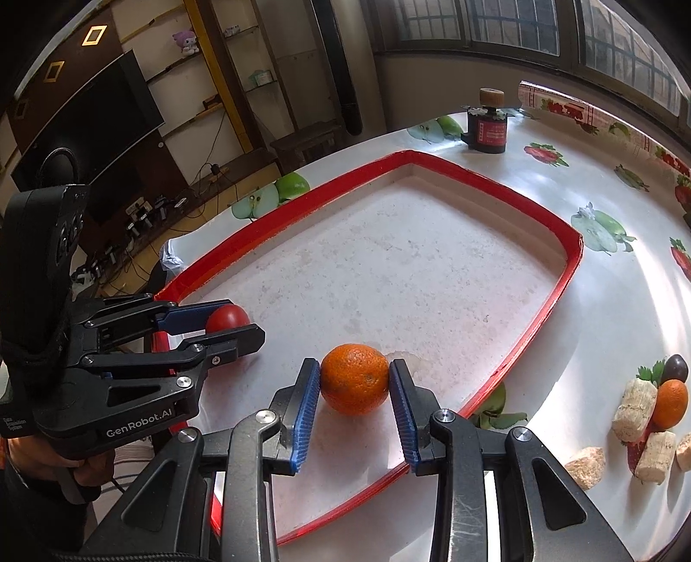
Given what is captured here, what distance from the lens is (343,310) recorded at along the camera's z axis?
7.03 inches

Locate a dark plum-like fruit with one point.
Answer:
(675, 366)

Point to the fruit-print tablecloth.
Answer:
[613,303]

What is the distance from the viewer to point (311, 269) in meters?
0.21

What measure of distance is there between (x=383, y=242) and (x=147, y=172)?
6.687 ft

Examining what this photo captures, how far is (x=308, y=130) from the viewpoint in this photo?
4.554 feet

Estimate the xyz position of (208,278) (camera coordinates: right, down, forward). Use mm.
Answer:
(-125, -17, 207)

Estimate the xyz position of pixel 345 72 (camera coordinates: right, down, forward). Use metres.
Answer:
(-0.046, -1.472, 1.275)

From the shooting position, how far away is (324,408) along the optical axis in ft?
0.46

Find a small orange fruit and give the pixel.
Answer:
[670, 402]

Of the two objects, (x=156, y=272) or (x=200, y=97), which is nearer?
(x=156, y=272)

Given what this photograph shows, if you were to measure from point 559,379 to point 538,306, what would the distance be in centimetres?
5.3

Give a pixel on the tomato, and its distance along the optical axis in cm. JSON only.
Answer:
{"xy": [228, 316], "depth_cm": 15.5}

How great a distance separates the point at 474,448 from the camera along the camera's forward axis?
60 millimetres

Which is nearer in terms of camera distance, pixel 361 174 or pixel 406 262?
pixel 406 262

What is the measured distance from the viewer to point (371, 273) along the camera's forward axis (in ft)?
0.64

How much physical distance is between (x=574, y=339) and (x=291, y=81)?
2.06 meters

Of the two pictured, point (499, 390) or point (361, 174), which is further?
point (361, 174)

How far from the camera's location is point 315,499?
0.11m

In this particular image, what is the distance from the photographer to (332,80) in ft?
4.55

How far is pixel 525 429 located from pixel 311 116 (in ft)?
7.01
